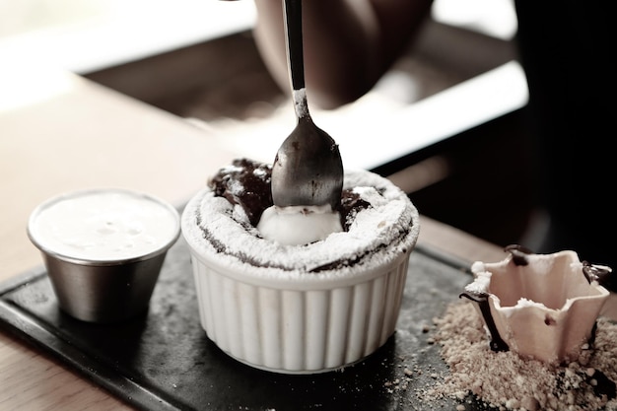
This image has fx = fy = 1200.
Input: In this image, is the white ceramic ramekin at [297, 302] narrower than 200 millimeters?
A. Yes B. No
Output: A
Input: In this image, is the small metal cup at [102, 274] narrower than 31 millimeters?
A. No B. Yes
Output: A
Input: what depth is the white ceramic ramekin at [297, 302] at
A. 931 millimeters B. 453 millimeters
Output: B
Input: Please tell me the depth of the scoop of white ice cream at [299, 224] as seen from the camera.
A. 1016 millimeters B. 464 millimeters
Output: B
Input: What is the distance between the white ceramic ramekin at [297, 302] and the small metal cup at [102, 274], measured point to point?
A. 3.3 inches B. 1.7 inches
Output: A
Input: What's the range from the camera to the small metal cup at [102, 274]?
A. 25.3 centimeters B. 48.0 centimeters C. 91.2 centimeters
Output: B
